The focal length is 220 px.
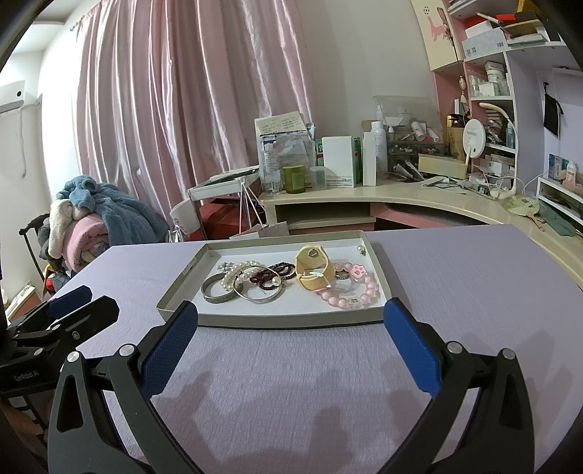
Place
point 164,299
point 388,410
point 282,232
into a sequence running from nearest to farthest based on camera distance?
point 388,410, point 164,299, point 282,232

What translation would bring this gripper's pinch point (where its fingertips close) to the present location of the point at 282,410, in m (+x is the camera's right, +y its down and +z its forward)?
(-0.008, 0.114, 0.023)

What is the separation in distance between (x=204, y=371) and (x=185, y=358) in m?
0.033

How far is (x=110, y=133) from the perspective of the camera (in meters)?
0.972

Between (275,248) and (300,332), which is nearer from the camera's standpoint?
(300,332)

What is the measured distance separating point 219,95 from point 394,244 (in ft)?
3.275

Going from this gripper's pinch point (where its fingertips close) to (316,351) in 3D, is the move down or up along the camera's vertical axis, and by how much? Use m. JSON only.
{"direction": "down", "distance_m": 0.081}

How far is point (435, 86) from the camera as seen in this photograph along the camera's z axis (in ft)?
2.641

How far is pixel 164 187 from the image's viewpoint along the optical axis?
3.574ft

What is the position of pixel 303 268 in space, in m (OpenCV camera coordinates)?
(0.018, 0.047, 0.333)

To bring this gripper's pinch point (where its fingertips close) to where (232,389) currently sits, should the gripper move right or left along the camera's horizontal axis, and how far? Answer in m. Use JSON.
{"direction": "left", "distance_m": 0.057}

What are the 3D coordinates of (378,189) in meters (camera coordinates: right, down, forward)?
(0.311, -0.168, 0.743)

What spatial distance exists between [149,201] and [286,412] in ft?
4.571

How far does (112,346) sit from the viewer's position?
0.217 m

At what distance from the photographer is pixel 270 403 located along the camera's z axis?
0.526 ft

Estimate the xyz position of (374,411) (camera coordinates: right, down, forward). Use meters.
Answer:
(0.070, 0.146, 0.137)

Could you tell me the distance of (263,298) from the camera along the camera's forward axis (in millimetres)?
288

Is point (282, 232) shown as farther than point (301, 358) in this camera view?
Yes

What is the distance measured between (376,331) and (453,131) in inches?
40.87

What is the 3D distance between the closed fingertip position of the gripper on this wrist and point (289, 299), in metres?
0.166

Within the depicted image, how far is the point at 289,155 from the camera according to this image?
30.45 inches

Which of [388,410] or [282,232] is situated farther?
[282,232]

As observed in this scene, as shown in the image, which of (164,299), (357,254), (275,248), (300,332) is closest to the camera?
(300,332)

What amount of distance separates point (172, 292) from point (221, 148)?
36.53 inches

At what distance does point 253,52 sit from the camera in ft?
2.720

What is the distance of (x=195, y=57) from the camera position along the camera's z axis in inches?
32.42

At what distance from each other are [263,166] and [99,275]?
63.6cm
